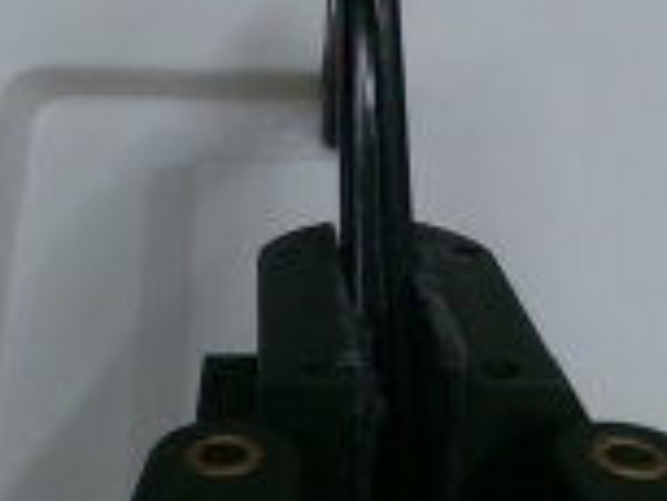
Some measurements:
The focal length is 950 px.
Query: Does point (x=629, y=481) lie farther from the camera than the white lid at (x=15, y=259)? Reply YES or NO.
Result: NO.
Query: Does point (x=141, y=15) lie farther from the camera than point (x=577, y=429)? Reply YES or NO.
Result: YES.
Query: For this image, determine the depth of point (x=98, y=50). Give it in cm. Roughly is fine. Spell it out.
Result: Sixteen centimetres.
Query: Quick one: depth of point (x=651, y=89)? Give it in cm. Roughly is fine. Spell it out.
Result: Sixteen centimetres.
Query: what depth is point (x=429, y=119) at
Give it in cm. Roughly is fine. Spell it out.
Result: Sixteen centimetres.
